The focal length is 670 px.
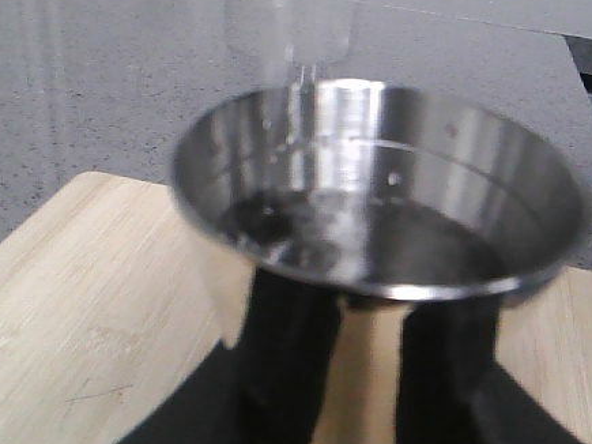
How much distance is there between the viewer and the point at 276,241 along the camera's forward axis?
97 mm

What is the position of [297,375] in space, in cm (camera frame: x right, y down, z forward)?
(0.0, 1.5, 6.9)

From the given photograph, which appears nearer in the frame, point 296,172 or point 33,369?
point 296,172

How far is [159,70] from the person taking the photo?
50.5 centimetres

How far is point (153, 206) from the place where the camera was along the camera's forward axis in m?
0.321

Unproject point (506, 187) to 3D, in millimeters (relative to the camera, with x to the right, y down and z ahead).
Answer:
(30, -5, 93)

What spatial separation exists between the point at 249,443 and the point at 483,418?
1.11 inches

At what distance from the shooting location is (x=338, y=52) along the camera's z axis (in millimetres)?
577

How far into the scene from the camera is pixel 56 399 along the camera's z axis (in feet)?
0.746

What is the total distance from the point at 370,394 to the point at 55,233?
25.4 centimetres

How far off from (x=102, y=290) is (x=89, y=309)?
0.036 feet

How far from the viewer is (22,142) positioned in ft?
1.308

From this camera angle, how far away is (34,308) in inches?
10.25

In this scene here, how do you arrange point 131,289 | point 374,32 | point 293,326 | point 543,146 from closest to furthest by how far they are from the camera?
point 293,326 → point 543,146 → point 131,289 → point 374,32

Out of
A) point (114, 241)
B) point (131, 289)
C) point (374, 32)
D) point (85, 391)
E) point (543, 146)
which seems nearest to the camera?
point (543, 146)

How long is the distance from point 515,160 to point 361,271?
28mm

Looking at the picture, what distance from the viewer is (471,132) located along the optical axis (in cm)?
9.7

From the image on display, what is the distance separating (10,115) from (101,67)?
9.5cm

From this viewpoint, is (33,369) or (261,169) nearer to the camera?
(261,169)

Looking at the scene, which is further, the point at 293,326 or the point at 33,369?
the point at 33,369

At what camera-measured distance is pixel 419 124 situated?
0.101 metres

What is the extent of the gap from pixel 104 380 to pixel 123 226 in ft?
0.288

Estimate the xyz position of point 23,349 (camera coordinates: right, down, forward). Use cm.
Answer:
(-9.2, 4.2, 24.3)
